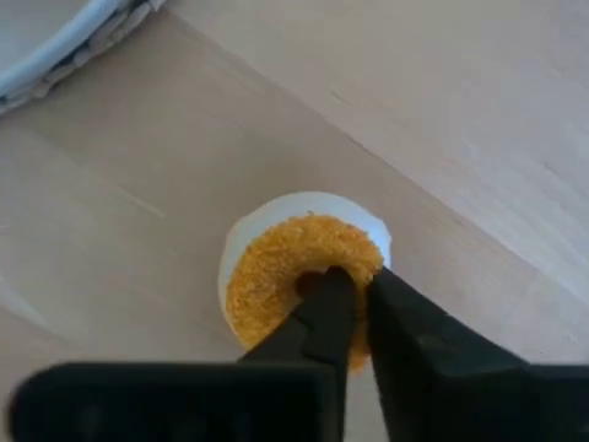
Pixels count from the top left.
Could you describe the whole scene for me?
A dark gripper reaches down to an orange, rough-textured ring with a pale rim, which rests on a pale wood-like surface. Part of a pale, rounded item with a woven-looking edge shows in the top left corner. The rest of the surface looks mostly bare.
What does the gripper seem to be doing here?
Gripping a ring-shaped object
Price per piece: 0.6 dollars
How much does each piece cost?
0.6 dollars
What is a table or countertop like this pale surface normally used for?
It gives you a flat place to set things down and work or eat.
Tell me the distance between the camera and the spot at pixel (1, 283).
11.6 centimeters.
